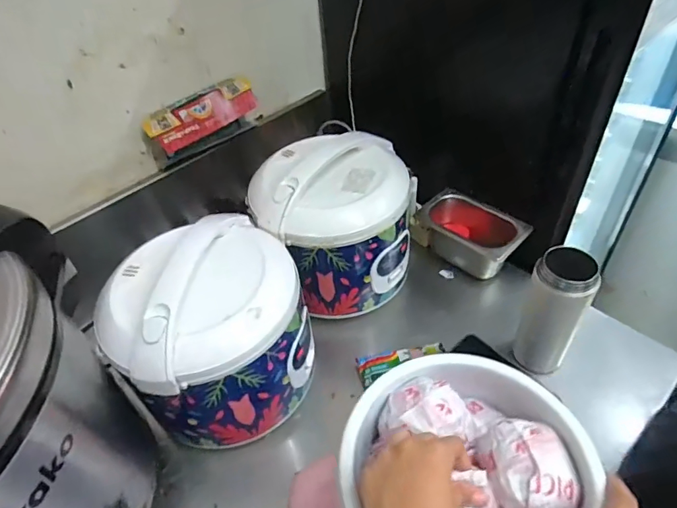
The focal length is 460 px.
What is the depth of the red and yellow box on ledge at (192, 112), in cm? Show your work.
Opposite edges: (148, 138), (250, 84)
Actual size ≈ 19.9 cm
Size in pixels = sqrt((250 - 148)^2 + (138 - 84)^2) = 115 px
Depth = focal length * actual size / size in pixels = 460 * 19.9 / 115 = 79.6 cm
